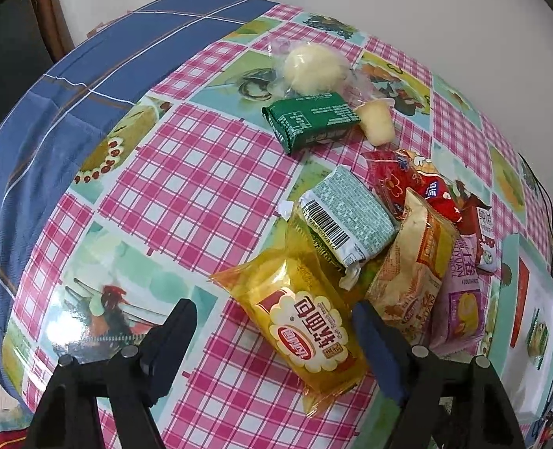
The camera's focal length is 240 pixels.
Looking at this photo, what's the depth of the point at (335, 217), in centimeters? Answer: Roughly 14.8 centimeters
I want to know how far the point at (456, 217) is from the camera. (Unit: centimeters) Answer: Roughly 13.6 centimeters
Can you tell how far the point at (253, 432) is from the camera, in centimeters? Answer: Roughly 11.3 centimeters
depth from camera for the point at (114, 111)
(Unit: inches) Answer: Roughly 7.2 inches
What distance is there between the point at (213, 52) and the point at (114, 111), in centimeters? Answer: Roughly 13.6 centimeters
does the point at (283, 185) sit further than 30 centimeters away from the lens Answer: No
